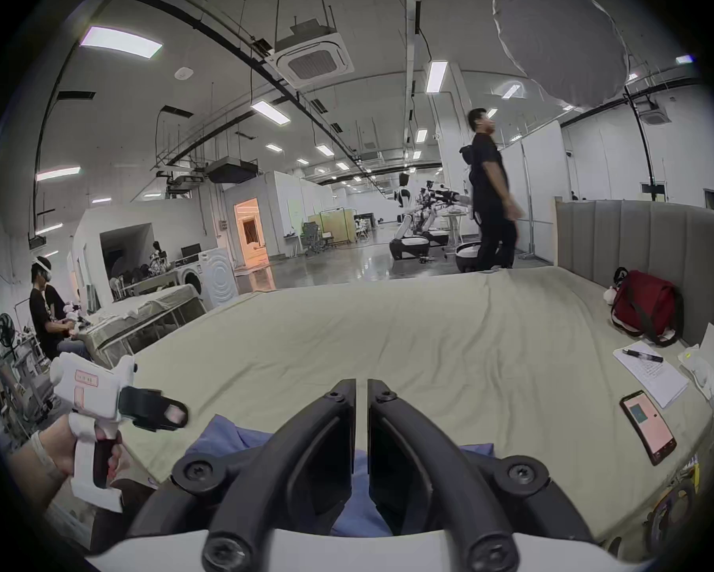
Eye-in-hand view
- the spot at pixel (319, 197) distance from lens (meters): 7.7
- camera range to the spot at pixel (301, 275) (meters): 4.4
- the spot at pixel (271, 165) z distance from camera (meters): 7.3
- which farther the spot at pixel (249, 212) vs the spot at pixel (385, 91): spot at pixel (249, 212)
